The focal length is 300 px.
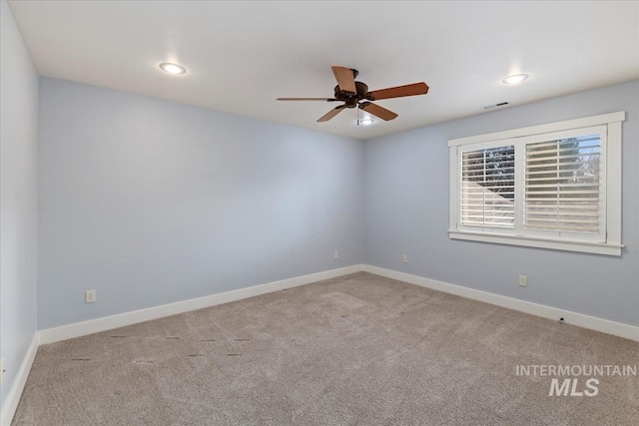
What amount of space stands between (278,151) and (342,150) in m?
1.32

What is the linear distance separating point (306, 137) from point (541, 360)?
3837 millimetres

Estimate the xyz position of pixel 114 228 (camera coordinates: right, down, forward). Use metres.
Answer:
(-2.11, 0.16, 3.05)

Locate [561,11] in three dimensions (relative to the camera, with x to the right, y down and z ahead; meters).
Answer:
(1.47, -1.22, 1.80)

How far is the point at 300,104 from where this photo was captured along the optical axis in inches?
136

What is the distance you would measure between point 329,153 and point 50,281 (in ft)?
12.6

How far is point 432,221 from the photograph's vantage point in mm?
4430

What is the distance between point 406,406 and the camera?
1.91 m

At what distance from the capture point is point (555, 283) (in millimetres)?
3271

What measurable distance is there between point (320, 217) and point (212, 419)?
3367mm

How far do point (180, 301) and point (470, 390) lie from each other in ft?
9.95

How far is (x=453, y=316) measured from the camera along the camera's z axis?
335cm

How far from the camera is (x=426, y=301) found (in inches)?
152

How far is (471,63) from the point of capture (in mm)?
2455

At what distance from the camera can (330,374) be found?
7.42 ft

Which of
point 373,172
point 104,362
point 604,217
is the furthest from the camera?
point 373,172

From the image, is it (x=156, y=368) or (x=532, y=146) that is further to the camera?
(x=532, y=146)

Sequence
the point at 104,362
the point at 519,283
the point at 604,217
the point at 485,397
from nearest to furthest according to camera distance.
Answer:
the point at 485,397 < the point at 104,362 < the point at 604,217 < the point at 519,283

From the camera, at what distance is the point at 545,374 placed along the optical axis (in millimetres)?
2240

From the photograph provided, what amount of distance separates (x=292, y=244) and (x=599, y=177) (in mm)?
3660

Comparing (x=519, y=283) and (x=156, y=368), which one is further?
(x=519, y=283)

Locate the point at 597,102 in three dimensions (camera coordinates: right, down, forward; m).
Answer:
(2.78, -1.11, 2.97)

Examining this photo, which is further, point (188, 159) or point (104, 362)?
point (188, 159)
